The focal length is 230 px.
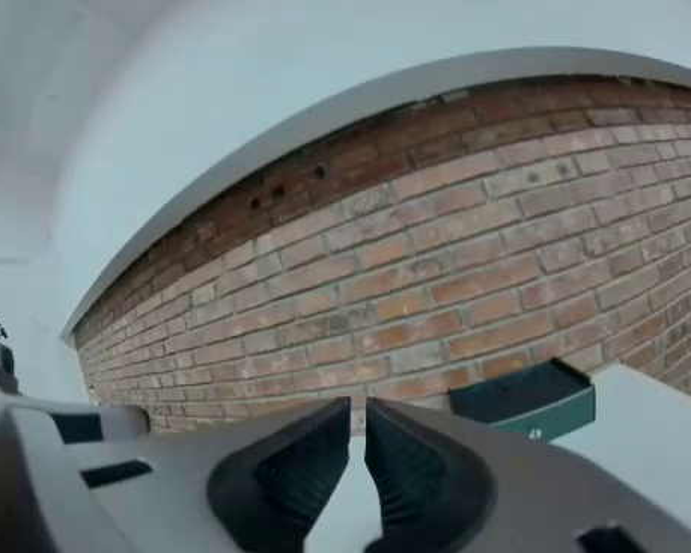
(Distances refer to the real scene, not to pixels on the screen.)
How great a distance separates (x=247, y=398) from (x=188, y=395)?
0.992 feet

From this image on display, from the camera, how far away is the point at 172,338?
704 millimetres

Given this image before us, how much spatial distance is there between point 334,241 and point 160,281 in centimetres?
70.4

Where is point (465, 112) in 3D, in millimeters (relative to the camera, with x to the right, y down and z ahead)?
(275, -389, 430)

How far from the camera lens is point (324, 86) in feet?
1.22

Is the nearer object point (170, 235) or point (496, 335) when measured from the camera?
point (496, 335)

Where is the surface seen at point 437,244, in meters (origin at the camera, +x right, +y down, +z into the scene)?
(0.191, -0.067, 0.452)

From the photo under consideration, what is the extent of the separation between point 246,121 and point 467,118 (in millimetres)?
493

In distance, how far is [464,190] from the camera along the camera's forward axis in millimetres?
436

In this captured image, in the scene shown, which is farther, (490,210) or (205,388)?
(205,388)

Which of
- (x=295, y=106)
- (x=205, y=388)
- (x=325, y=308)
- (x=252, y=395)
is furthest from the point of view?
(x=205, y=388)

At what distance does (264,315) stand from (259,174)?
0.39 meters

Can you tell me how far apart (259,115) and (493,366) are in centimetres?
72.2

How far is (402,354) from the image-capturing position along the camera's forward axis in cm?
46.5

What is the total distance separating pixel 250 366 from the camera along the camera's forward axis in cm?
58.6

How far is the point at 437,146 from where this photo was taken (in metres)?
0.45

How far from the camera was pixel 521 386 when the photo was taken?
0.33 metres

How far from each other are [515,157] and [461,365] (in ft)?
1.56

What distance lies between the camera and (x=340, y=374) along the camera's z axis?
0.51 metres

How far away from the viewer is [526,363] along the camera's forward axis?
0.38 meters

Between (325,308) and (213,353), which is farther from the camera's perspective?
(213,353)

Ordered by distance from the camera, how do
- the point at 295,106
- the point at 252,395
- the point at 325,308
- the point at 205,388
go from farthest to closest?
the point at 205,388 → the point at 252,395 → the point at 325,308 → the point at 295,106

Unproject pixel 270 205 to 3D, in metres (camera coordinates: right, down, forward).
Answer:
(-0.198, -0.186, 0.576)
